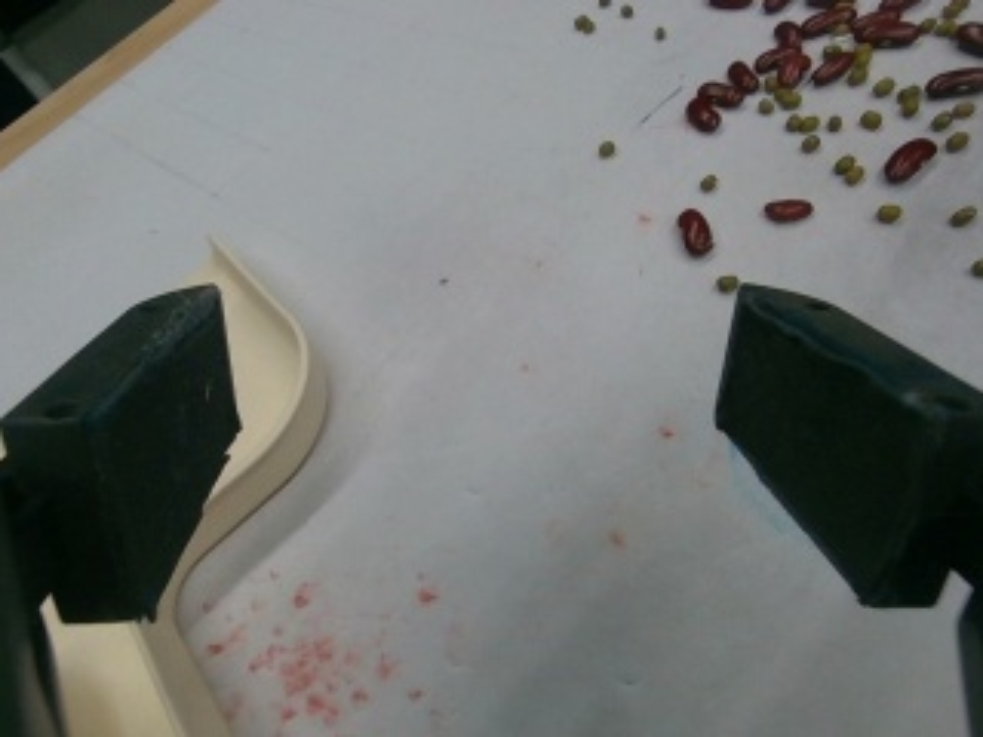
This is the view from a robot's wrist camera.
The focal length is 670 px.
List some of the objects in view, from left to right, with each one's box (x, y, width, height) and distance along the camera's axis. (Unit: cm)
1. red kidney bean: [676, 209, 40, 49]; 18.8 cm
2. red kidney bean: [685, 95, 37, 37]; 21.4 cm
3. red kidney bean: [697, 80, 46, 27]; 21.6 cm
4. red kidney bean: [765, 200, 49, 24]; 18.3 cm
5. red kidney bean: [774, 21, 31, 28]; 22.3 cm
6. red kidney bean: [777, 49, 34, 40]; 21.2 cm
7. red kidney bean: [811, 52, 46, 34]; 20.7 cm
8. red kidney bean: [854, 21, 68, 28]; 20.7 cm
9. red kidney bean: [885, 138, 52, 46]; 18.0 cm

